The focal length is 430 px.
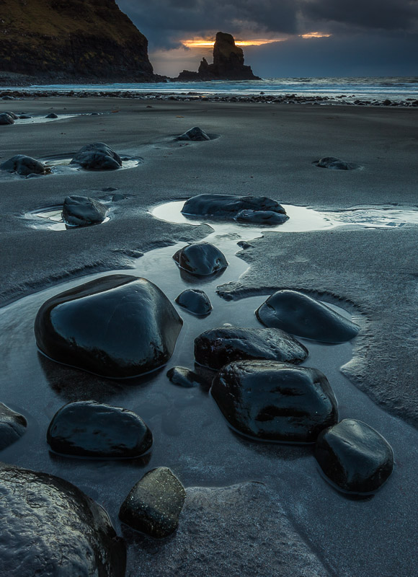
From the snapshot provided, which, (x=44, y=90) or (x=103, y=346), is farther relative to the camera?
(x=44, y=90)

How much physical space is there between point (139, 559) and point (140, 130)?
821 cm

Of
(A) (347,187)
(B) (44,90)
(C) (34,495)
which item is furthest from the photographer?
(B) (44,90)

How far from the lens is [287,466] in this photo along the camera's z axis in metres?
1.26

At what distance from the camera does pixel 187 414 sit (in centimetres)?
144

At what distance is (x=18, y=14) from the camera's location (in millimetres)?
67500

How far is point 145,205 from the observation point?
147 inches

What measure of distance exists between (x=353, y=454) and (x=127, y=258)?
1847 millimetres

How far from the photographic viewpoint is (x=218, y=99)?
20422mm

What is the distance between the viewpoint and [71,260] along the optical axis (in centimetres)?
258

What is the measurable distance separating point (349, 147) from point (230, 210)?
3872 mm

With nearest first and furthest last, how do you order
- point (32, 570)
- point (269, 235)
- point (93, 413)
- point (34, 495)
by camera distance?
1. point (32, 570)
2. point (34, 495)
3. point (93, 413)
4. point (269, 235)

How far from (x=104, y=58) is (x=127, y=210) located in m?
77.9

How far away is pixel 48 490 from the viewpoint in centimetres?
103

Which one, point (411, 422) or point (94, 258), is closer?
point (411, 422)

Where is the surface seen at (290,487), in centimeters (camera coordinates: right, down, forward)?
(23, 56, 119)

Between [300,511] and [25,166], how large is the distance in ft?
15.6

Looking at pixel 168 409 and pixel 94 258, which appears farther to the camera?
pixel 94 258

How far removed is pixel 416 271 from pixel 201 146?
185 inches

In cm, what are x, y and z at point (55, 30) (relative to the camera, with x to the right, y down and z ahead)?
(-2420, -4071, 6719)

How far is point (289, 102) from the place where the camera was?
61.2 ft

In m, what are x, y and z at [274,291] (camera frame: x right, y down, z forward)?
(0.35, 0.02, 2.26)

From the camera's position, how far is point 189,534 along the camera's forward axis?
1039 millimetres
